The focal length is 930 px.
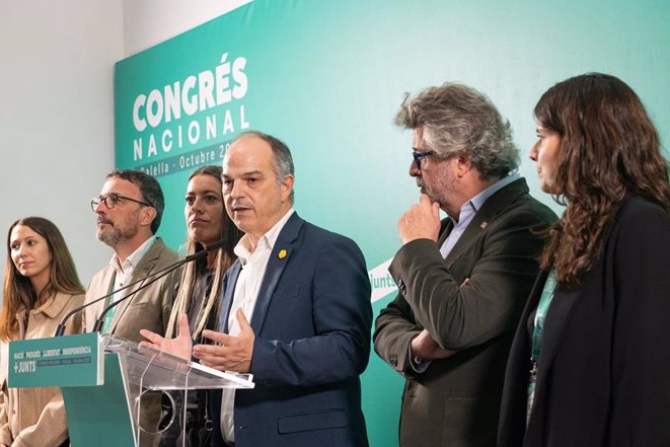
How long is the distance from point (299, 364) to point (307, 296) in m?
0.27

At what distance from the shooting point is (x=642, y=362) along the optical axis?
188 cm

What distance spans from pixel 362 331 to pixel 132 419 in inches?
35.0

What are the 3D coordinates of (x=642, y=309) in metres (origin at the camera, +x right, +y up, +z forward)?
(0.63, -0.18, 1.90)

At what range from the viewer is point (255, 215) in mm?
3157

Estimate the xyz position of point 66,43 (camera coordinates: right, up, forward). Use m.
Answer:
(-2.03, 1.37, 7.05)

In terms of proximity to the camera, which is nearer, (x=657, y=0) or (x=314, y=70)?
(x=657, y=0)

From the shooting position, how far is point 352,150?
4.72 meters

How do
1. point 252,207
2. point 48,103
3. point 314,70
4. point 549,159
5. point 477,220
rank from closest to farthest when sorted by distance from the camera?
point 549,159 < point 477,220 < point 252,207 < point 314,70 < point 48,103

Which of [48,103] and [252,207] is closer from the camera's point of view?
[252,207]

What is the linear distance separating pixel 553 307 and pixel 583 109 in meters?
0.46

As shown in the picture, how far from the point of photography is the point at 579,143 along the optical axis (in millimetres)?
2096

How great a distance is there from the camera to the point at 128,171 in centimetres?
460

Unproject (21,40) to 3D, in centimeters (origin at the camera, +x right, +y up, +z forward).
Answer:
(-229, 134, 681)

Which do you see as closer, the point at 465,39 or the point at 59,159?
the point at 465,39

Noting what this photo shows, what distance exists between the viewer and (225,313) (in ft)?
10.4

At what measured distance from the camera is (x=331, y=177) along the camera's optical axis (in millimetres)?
4847

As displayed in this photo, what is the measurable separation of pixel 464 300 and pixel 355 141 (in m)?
2.38

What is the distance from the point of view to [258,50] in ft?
18.0

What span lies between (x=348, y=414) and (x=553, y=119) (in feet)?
4.03

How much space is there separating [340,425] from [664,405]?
4.11 ft

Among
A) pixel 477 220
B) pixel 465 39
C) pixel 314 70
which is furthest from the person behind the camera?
pixel 314 70

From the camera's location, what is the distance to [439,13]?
169 inches
